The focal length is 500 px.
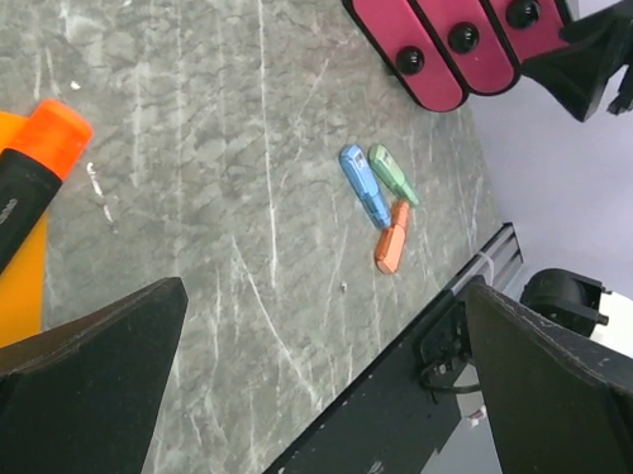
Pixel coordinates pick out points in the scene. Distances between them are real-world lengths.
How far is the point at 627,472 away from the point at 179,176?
283 millimetres

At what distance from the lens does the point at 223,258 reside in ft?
1.065

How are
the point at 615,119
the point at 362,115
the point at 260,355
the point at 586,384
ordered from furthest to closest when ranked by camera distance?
the point at 615,119, the point at 362,115, the point at 260,355, the point at 586,384

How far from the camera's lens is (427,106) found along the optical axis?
22.66 inches

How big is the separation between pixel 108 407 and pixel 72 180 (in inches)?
7.26

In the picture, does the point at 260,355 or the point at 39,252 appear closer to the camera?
the point at 39,252

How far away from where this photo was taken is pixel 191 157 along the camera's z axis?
0.318 m

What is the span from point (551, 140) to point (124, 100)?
621 millimetres

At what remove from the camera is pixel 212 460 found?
0.294 m

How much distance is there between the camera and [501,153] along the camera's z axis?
0.751 m

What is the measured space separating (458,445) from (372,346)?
18.2 centimetres

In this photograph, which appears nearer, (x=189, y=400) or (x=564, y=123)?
(x=189, y=400)

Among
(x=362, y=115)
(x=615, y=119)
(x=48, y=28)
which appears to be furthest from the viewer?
(x=615, y=119)

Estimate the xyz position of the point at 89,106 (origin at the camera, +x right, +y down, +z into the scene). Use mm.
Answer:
(-122, -70, 271)

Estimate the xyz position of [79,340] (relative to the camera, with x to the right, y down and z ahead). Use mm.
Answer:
(-45, 20, 97)

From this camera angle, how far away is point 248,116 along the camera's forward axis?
1.190ft

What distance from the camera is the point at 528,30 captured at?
454 mm

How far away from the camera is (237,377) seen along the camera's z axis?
318 millimetres

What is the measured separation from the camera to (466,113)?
27.92 inches

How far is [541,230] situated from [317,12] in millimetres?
506

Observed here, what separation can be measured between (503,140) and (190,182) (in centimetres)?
57.6

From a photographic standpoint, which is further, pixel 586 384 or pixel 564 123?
pixel 564 123

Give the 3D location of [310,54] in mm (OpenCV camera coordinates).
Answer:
(-5, -160, 433)
